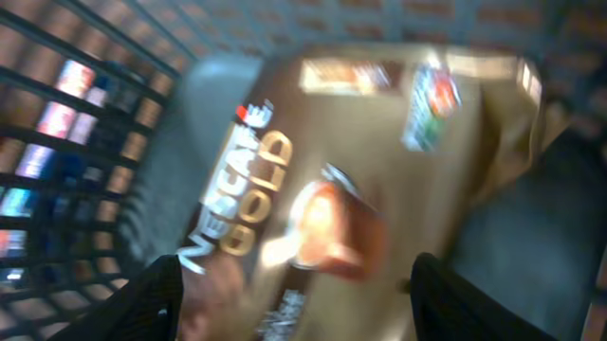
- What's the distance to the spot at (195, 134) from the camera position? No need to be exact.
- About 312 millimetres.
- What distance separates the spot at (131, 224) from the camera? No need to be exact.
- About 319 millimetres.
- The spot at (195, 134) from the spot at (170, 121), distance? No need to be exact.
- About 33 millimetres.
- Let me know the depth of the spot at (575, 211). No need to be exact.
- About 208 millimetres.
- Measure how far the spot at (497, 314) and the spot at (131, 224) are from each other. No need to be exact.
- About 337 millimetres.
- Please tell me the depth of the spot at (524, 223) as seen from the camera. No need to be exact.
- About 216 millimetres.
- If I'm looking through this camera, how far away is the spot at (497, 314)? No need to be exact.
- About 62 millimetres.
